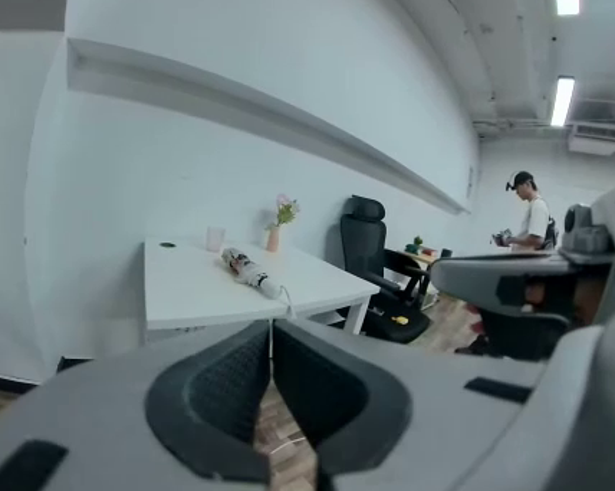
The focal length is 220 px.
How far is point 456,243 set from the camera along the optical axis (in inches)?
162.79

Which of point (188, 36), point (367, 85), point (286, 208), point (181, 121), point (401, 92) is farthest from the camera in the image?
point (401, 92)

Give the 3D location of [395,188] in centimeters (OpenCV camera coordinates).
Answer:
(85.9, -52.0, 201.1)

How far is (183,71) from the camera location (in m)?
0.61

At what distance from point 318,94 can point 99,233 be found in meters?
1.27

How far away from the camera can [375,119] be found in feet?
4.47

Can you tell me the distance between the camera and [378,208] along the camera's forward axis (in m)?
1.64

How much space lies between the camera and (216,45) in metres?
0.60

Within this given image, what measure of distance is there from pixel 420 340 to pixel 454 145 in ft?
8.51

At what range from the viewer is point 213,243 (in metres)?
0.85

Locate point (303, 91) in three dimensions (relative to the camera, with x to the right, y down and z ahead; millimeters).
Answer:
(7, -778, 934)

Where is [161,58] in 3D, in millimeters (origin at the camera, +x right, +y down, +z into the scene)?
(-521, -689, 500)

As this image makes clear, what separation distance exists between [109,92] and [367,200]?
165.8 cm

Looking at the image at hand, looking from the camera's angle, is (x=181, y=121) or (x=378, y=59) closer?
(x=181, y=121)

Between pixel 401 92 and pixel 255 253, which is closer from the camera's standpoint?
pixel 255 253

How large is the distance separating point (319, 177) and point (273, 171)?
13.74 inches

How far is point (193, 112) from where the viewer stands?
76.5 centimetres

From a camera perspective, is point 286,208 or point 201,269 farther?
point 286,208

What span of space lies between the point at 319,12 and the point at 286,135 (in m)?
0.82

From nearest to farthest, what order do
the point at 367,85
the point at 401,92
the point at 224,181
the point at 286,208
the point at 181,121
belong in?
1. the point at 181,121
2. the point at 224,181
3. the point at 286,208
4. the point at 367,85
5. the point at 401,92

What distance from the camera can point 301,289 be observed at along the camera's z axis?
731mm

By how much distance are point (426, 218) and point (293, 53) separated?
8.230 feet

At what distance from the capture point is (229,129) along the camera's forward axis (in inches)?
35.37
